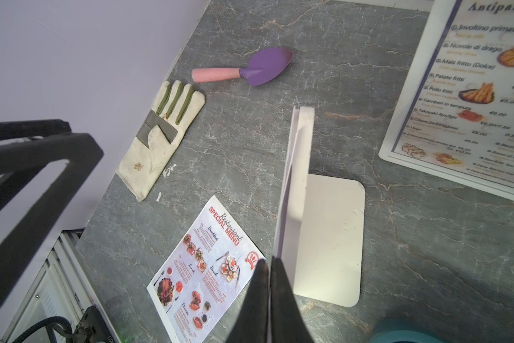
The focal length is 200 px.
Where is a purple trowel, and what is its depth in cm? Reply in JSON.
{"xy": [270, 60], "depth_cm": 38.4}
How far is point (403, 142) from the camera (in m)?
0.237
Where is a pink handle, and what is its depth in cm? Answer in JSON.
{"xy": [208, 74], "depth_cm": 41.0}
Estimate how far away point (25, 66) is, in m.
0.356
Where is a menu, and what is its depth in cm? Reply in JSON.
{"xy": [203, 275], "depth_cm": 34.0}
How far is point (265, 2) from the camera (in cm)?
44.0
